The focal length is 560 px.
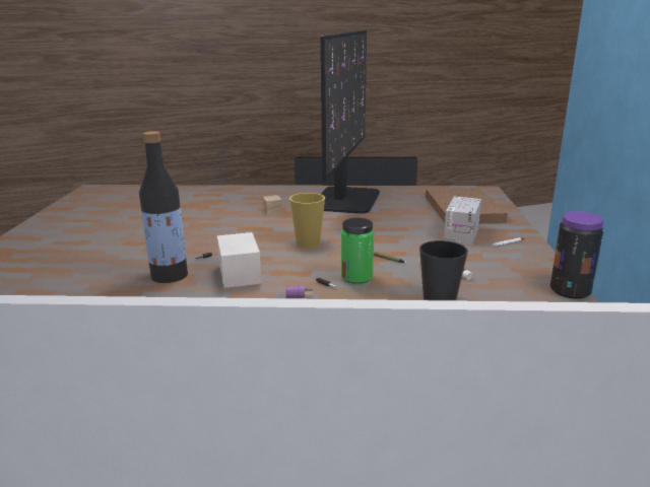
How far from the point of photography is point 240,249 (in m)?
1.12

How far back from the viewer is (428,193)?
5.315 ft

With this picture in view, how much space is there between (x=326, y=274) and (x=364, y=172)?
5.666ft

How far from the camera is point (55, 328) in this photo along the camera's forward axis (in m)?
0.64

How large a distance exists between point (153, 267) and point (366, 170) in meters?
1.83

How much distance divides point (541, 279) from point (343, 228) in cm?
42.1

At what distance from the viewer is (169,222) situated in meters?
1.09

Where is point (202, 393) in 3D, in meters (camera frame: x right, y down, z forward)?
(-0.146, 0.179, 0.664)

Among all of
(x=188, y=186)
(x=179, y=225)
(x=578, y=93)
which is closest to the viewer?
(x=179, y=225)

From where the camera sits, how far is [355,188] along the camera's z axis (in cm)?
172.0

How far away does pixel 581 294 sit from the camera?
104.8 centimetres

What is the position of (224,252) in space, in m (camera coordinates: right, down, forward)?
(-0.199, 0.017, 1.103)

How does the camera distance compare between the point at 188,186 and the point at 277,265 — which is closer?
the point at 277,265

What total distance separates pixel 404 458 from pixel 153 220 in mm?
666

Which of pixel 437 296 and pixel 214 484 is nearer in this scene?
pixel 214 484

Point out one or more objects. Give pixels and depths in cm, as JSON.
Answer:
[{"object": "cup", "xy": [442, 270], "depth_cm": 99.2}, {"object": "monitor", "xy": [343, 118], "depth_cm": 148.6}, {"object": "bottle", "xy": [161, 216], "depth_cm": 108.4}, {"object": "jar", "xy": [577, 254], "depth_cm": 102.0}]

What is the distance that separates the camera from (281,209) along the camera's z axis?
1.52m

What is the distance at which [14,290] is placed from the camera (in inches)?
43.81
